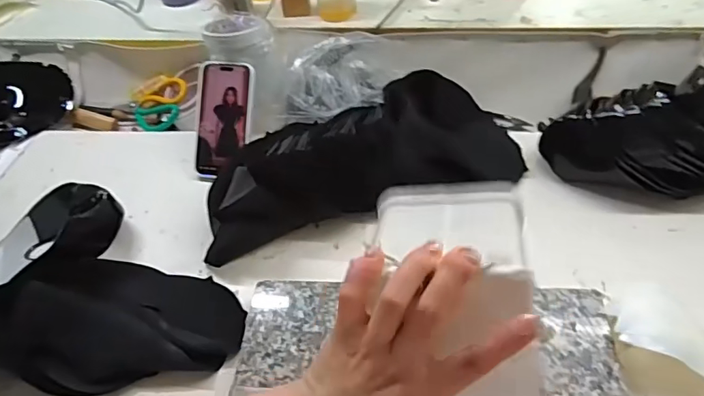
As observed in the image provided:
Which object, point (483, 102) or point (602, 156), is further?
point (483, 102)

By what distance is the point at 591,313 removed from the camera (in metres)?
0.530

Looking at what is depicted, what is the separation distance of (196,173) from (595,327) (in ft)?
1.838

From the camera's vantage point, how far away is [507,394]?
13.05 inches

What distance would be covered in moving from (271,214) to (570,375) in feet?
1.230

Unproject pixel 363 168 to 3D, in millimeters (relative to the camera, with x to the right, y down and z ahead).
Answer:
(15, -37, 649)

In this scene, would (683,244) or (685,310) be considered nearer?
(685,310)

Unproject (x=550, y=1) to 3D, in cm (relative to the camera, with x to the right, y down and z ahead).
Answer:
(32.5, -32.2, 82.7)

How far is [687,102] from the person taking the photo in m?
0.723

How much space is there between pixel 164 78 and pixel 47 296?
0.451m

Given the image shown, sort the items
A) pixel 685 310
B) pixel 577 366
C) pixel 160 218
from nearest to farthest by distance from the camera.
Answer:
pixel 577 366, pixel 685 310, pixel 160 218

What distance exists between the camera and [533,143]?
2.359ft

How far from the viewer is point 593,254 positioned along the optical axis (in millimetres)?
606

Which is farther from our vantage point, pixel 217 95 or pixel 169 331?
pixel 217 95

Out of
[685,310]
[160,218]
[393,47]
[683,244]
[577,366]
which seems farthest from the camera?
[393,47]

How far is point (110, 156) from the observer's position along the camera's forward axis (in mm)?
788

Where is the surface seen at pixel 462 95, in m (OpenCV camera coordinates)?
(0.162, -0.150, 0.737)

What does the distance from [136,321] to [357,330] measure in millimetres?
340

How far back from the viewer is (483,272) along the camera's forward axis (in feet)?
0.949

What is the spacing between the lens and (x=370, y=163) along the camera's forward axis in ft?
2.130

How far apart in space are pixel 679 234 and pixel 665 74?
290 mm

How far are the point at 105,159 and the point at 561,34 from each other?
733 mm

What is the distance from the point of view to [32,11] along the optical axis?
3.248 feet
